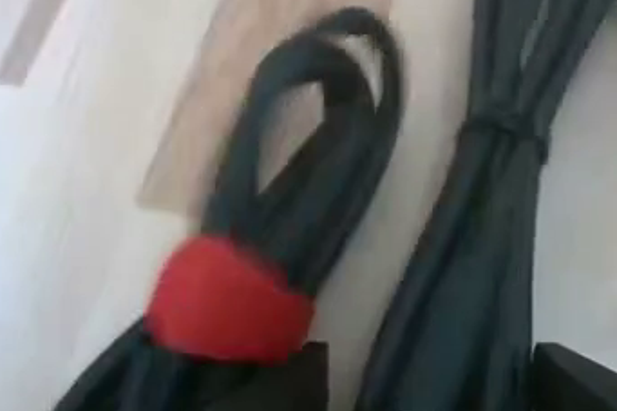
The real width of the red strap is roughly 18mm.
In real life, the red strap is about 25mm long.
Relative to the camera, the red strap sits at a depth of 92mm.
